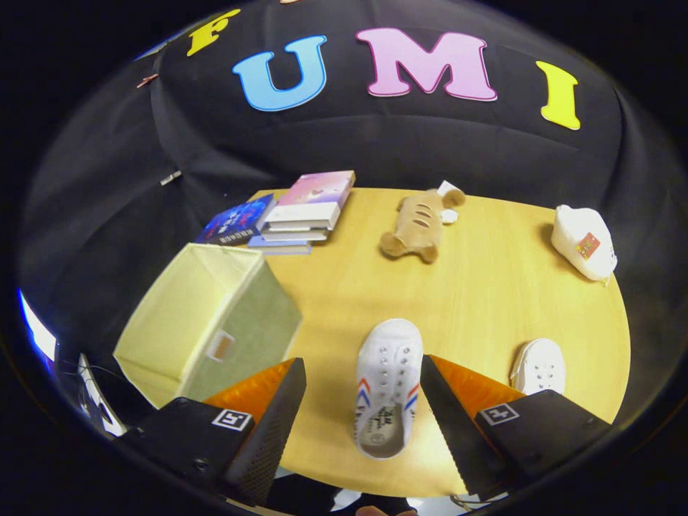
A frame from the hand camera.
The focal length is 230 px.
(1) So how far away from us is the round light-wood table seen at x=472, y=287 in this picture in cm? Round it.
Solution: 37
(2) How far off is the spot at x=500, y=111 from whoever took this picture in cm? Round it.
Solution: 41
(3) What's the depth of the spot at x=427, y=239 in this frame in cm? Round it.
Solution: 43
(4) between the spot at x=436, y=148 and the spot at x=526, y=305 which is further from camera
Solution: spot at x=436, y=148
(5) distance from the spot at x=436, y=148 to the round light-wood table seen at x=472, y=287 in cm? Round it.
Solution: 47
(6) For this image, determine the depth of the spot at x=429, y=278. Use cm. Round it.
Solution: 41
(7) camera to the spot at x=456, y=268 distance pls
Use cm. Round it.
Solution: 41
